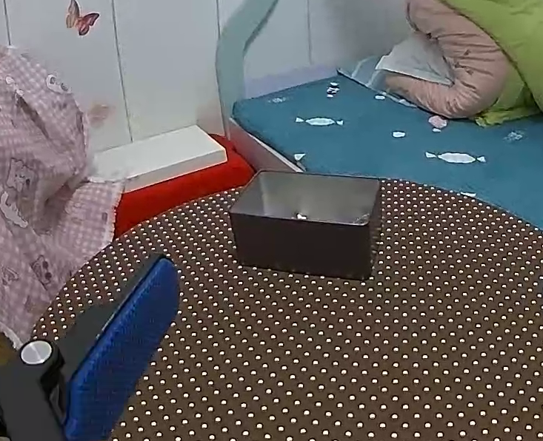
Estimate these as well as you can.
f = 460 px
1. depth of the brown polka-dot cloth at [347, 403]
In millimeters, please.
335 mm
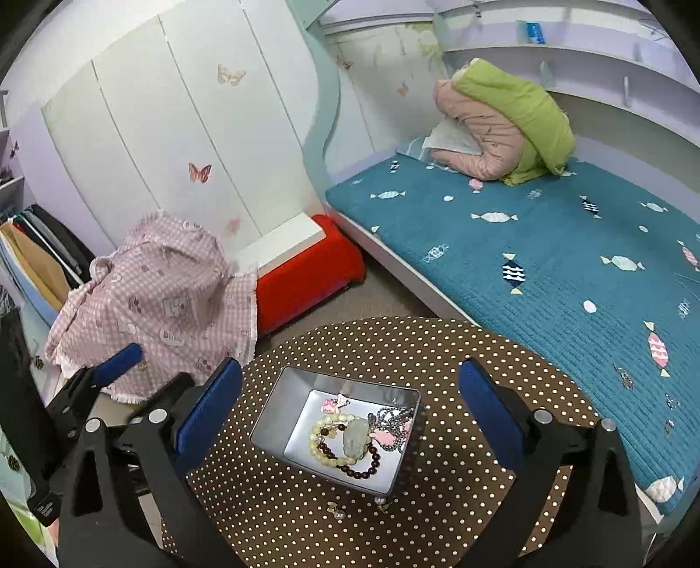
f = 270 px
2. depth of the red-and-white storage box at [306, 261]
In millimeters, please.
1239 mm
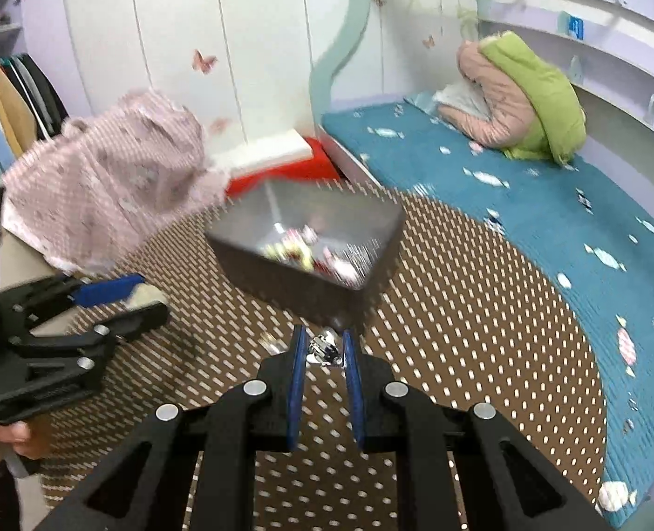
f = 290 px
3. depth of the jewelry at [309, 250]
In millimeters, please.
288 mm
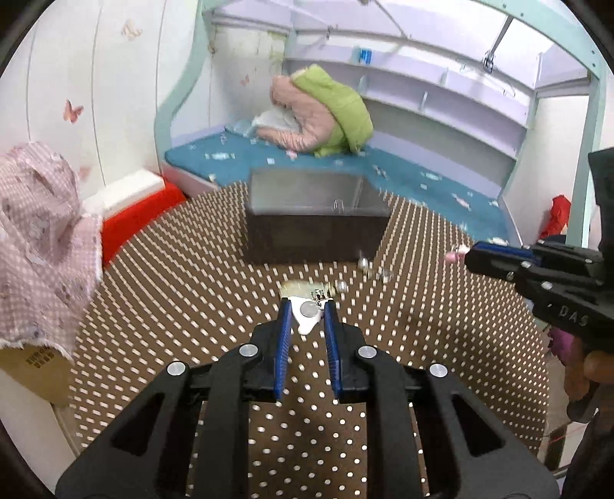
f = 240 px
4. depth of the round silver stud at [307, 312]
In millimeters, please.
135 mm
